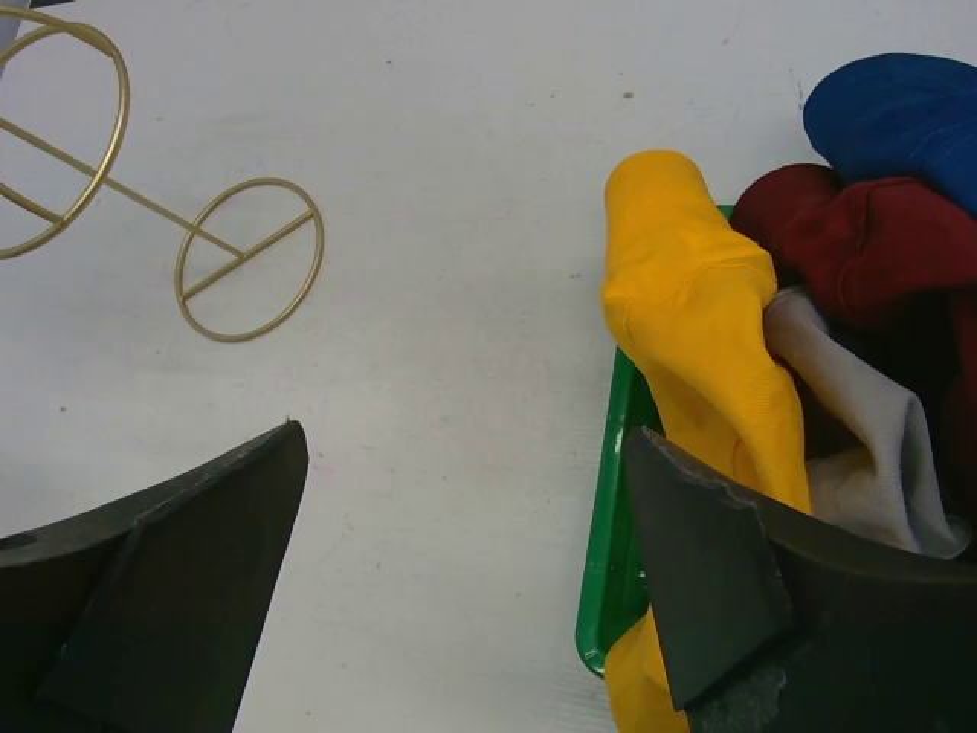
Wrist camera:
To bring the yellow hat at (x=687, y=290) to the horizontal middle of the image, push it to the left.
The sideways direction that takes the gripper away from the tray at (x=605, y=596) is left.
the on-screen vertical direction for getting the tray at (x=605, y=596) to the yellow hat at (x=687, y=290) is up
